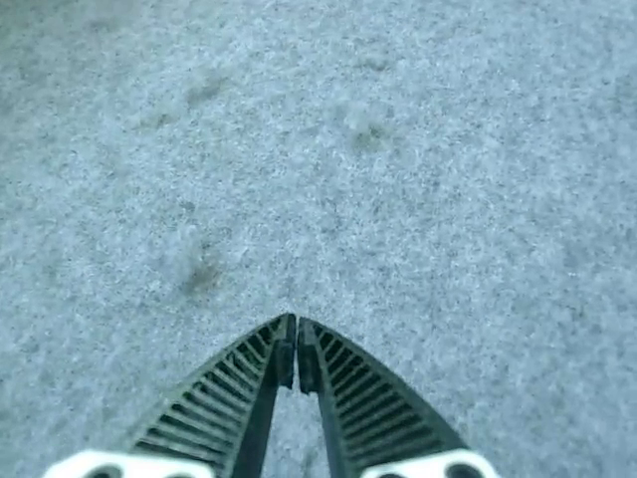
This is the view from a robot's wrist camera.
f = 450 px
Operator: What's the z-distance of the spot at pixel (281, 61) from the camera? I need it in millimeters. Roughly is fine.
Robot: It's about 236 millimeters away.
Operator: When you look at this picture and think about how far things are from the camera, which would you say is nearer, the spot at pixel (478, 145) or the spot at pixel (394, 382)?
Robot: Should be the spot at pixel (394, 382).
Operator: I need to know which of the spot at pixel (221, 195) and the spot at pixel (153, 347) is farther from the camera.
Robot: That would be the spot at pixel (221, 195).
